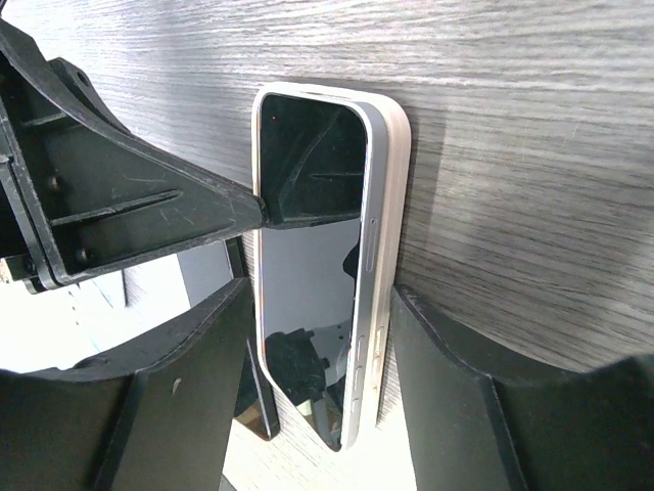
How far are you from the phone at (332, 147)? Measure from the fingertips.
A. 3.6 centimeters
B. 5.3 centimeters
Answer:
B
